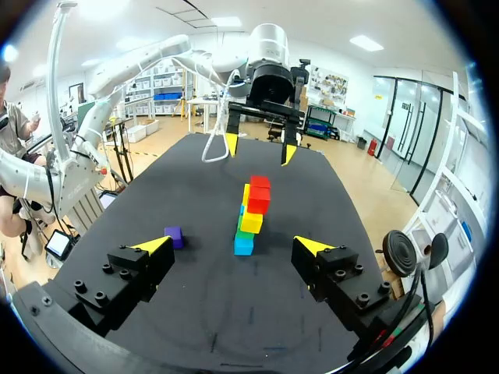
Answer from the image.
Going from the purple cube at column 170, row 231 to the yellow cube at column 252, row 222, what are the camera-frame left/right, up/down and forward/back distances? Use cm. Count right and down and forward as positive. 14.4, -2.9, -2.7
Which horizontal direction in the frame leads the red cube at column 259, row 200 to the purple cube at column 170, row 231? left
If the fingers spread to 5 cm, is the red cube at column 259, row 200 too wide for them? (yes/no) No
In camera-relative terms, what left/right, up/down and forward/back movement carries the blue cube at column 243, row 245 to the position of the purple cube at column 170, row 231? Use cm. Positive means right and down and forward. -13.2, -1.9, 0.4
